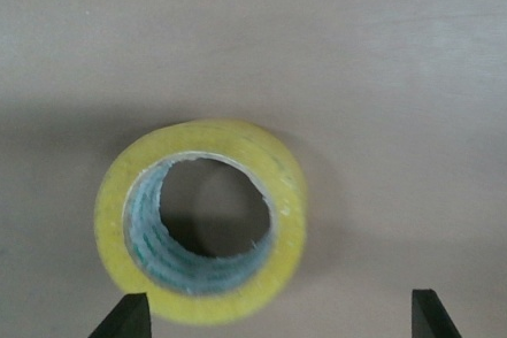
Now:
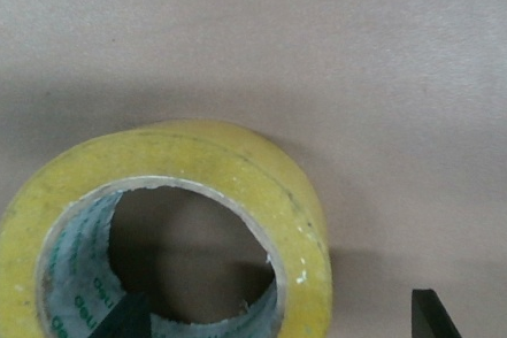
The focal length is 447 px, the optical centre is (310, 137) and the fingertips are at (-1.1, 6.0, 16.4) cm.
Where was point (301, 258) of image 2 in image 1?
[284, 199]
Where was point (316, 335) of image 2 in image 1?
[296, 247]
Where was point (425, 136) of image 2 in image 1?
[372, 123]
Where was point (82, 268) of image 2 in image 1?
[145, 217]
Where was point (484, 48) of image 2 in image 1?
[408, 61]
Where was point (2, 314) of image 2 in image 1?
[104, 241]
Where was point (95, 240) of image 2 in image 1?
[152, 201]
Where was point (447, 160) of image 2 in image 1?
[387, 139]
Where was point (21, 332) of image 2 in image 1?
[115, 252]
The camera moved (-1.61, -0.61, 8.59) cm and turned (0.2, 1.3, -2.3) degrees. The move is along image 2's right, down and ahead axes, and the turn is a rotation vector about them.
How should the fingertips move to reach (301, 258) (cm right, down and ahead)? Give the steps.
In image 1: (284, 199)
Lens distortion: small
Corrected for the turn = (284, 199) rotated by (-0.2, -1.3, 2.3) degrees = (271, 199)
Shift in y = 199 - 258 = -59 px
Pixels from centre = 199 - 137 = 62 px
Depth = (focal length × move down - pixels from centre × move ahead) / shift = (447 × (-0.61) - 62 × 8.59) / (-59) = (-272.67 - 532.58) / (-59) = -805.25 / (-59) = 13.6 cm
Right of the camera = (x - centre x) × depth / focal length = (301 - 310) × 13.6 / 447 = -0.3 cm
Down from the camera = (y - centre y) × depth / focal length = (258 - 137) × 13.6 / 447 = 3.7 cm
Offset = (right, down, depth) - fingertips = (-0.3, 3.7, 13.6) - (-1.1, 6.0, 16.4) = (0.8, -2.3, -2.8) cm
Would the fingertips close on that exact spot? no
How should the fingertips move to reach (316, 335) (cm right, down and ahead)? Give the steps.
In image 1: (296, 247)
Lens distortion: small
Corrected for the turn = (296, 247) rotated by (-0.2, -1.3, 2.3) degrees = (281, 248)
Shift in y = 248 - 335 = -87 px
Pixels from centre = 248 - 137 = 111 px
Depth = (focal length × move down - pixels from centre × move ahead) / shift = (447 × (-0.61) - 111 × 8.59) / (-87) = (-272.67 - 953.49) / (-87) = -1226.16 / (-87) = 14.1 cm
Right of the camera = (x - centre x) × depth / focal length = (316 - 310) × 14.1 / 447 = 0.2 cm
Down from the camera = (y - centre y) × depth / focal length = (335 - 137) × 14.1 / 447 = 6.2 cm
Offset = (right, down, depth) - fingertips = (0.2, 6.2, 14.1) - (-1.1, 6.0, 16.4) = (1.3, 0.2, -2.3) cm
Would the fingertips close on that exact spot? yes
